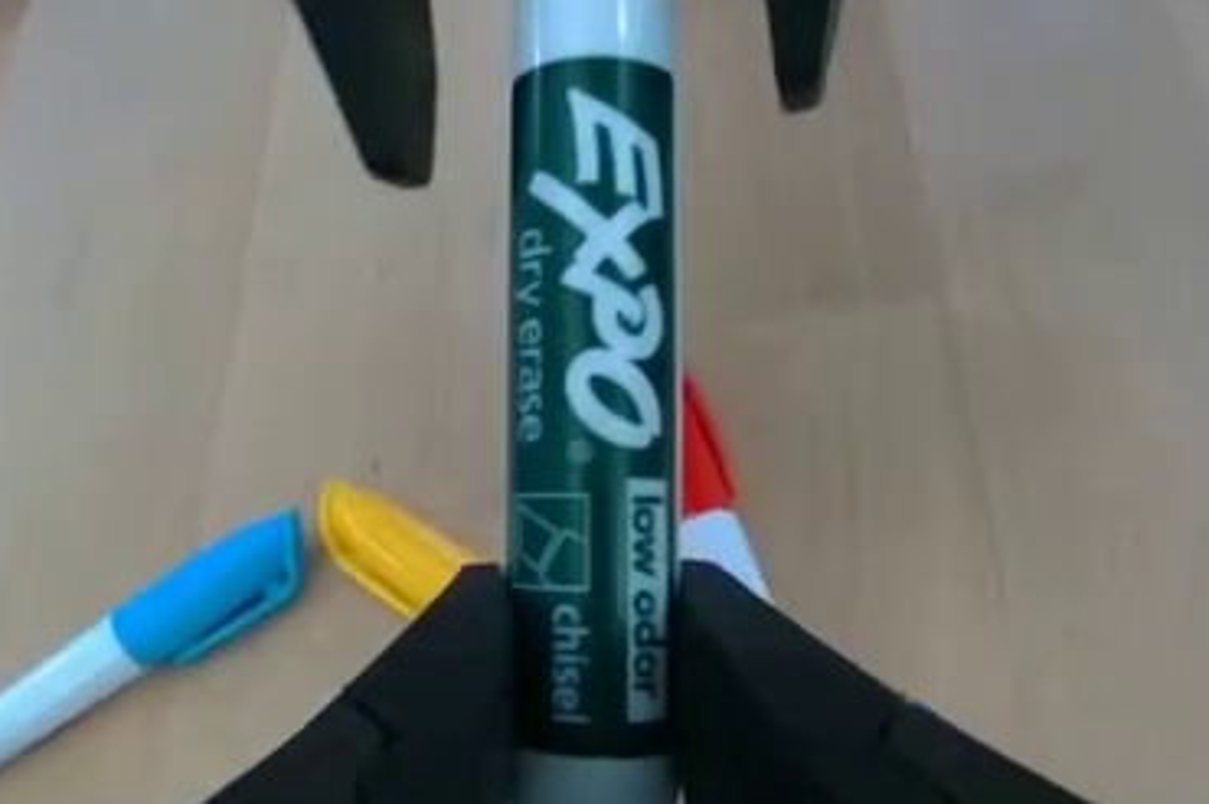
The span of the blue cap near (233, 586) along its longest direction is 36 millimeters.
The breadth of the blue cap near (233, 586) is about 16 millimeters.
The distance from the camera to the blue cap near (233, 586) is 189 millimeters.
